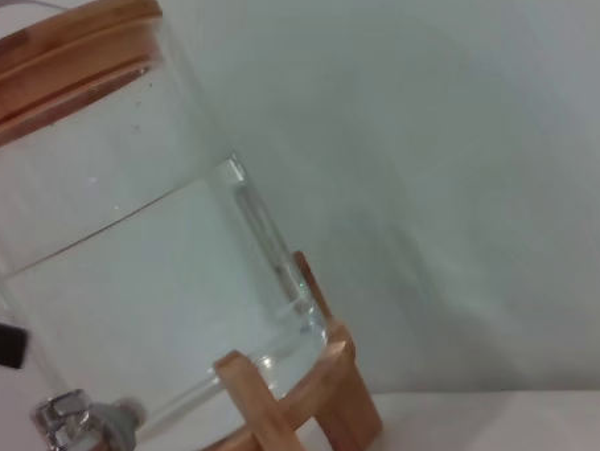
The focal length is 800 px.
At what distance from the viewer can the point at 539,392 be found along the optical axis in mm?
519

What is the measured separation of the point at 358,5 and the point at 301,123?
10.3cm

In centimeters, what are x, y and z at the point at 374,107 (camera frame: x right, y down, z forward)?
(4.7, -7.4, 49.8)

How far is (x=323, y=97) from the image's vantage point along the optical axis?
52.1 centimetres

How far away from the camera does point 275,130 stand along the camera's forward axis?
1.851 feet

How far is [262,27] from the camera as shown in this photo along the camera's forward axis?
0.526 metres

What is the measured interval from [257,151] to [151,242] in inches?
7.90

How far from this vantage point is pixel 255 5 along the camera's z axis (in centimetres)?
52.1

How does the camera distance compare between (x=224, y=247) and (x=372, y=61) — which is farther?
(x=372, y=61)

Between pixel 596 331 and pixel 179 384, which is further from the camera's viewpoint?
pixel 596 331

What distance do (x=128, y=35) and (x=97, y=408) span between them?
0.188 metres

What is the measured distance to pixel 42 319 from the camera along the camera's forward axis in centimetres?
42.0

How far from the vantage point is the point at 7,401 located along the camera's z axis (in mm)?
1201

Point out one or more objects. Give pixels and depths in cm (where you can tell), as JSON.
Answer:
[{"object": "wooden stand", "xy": [292, 437], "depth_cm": 38.9}, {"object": "clear glass jar", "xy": [120, 278]}]

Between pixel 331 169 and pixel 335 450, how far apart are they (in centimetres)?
19.3

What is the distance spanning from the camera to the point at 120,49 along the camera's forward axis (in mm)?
397

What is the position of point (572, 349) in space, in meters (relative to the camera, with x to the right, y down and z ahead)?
(0.168, 0.077, 0.490)

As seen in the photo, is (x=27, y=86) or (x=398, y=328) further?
(x=398, y=328)
